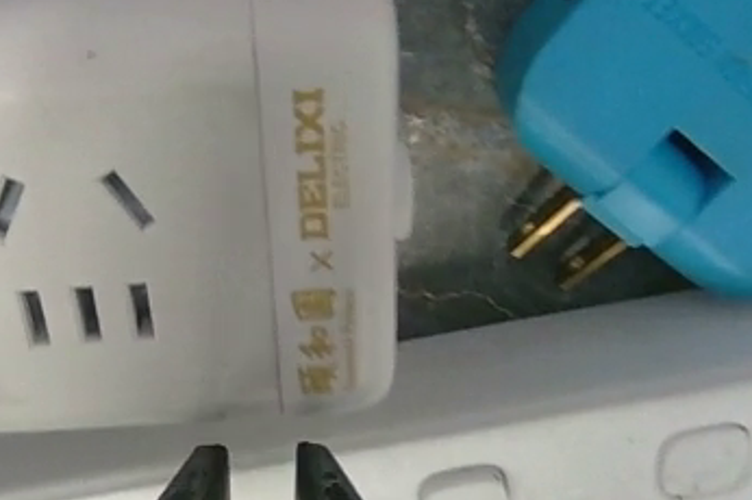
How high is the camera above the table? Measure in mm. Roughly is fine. It's 152 mm up.
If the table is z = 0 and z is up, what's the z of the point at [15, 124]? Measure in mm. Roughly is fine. It's 58 mm up.
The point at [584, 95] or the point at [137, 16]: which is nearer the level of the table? It's the point at [584, 95].
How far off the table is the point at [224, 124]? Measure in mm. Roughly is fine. Its height is 58 mm.
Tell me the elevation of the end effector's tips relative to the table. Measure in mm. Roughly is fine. The drop is 39 mm.
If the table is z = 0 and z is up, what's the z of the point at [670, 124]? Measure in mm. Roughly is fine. Its height is 17 mm.
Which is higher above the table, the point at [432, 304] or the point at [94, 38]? It's the point at [94, 38].
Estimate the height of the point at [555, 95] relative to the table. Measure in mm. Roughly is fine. Its height is 17 mm.
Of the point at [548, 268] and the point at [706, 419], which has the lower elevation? It's the point at [548, 268].
